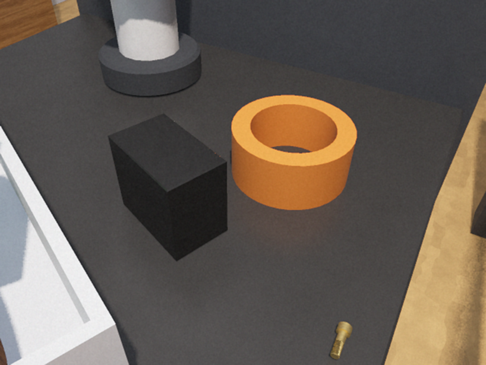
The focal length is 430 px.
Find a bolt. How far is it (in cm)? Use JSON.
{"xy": [341, 338], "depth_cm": 27.1}
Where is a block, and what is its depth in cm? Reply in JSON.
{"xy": [171, 183], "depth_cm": 28.2}
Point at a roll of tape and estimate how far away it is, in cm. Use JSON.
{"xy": [290, 170], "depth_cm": 33.9}
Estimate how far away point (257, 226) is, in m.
0.352
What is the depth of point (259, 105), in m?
0.402
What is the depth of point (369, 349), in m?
0.274
